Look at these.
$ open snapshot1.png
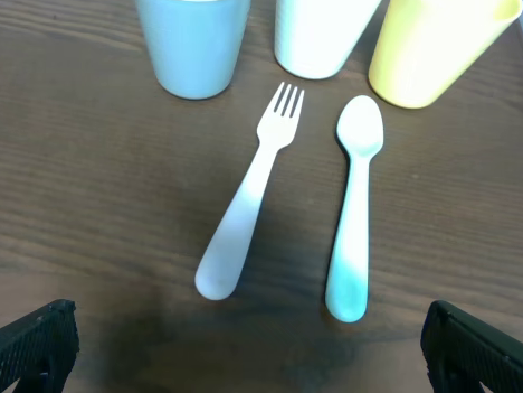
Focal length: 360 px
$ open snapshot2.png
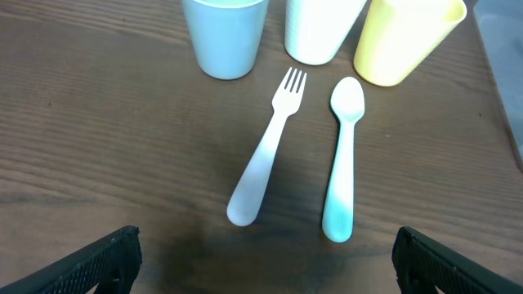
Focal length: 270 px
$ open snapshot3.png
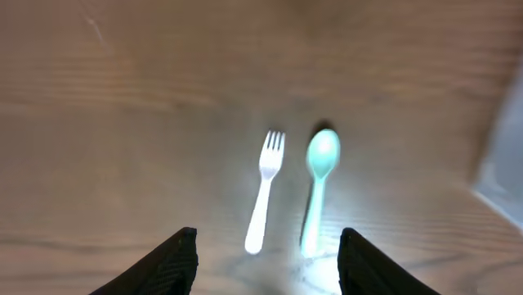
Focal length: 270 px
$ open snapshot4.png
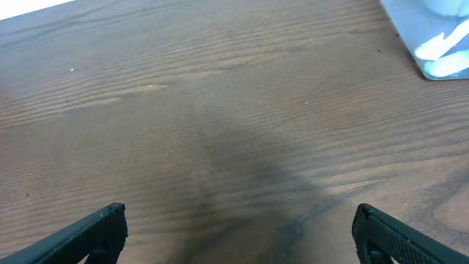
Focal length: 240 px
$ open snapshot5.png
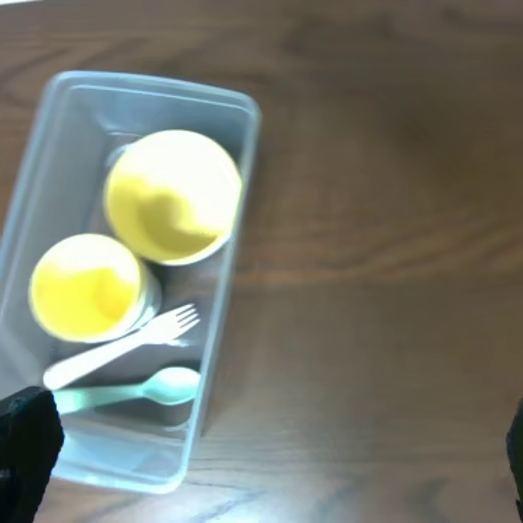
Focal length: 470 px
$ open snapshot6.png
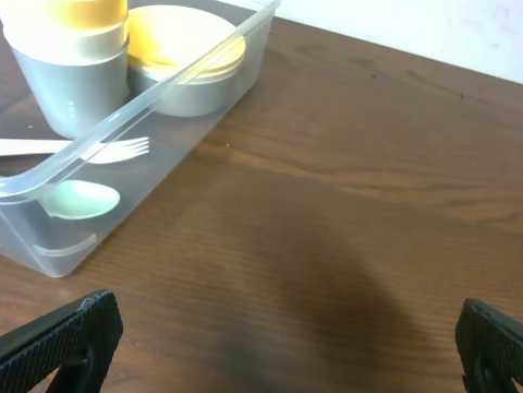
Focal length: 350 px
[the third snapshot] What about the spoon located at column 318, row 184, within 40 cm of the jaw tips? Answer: yep
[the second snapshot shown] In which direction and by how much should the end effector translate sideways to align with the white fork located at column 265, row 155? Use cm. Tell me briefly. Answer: 0.3 cm right, approximately.
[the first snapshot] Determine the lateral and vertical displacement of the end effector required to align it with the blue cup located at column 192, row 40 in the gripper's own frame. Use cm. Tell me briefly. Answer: Correction is 3.0 cm left and 5.9 cm up.
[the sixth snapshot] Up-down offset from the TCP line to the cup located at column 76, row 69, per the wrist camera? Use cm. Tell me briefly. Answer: Looks like 5.1 cm up.
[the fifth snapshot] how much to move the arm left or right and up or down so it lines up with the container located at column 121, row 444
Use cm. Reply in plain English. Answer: 14.8 cm left and 27.0 cm down in the end effector's frame.
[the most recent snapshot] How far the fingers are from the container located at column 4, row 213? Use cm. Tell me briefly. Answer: 14.4 cm in a straight line.
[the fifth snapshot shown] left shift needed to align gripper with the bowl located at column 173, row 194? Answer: yep
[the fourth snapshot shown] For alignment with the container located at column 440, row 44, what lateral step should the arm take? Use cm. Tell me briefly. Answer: 21.3 cm right or so.
